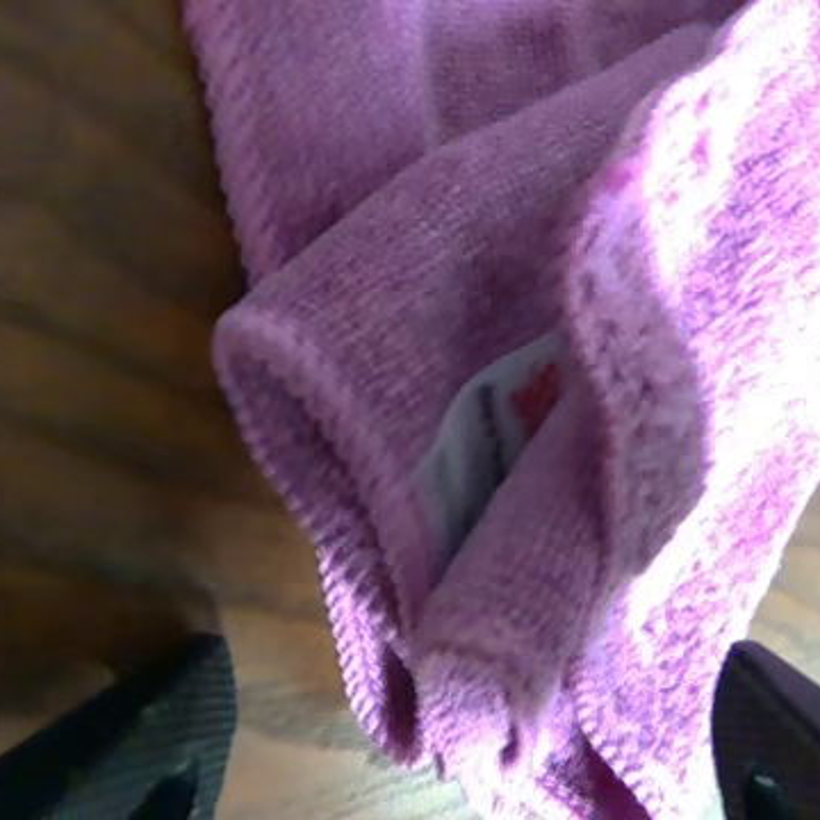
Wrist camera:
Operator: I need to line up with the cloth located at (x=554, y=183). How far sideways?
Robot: right 1.2 centimetres
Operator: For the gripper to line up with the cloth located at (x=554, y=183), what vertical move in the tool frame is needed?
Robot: up 5.6 centimetres
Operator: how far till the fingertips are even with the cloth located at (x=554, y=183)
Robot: approximately 3.0 centimetres
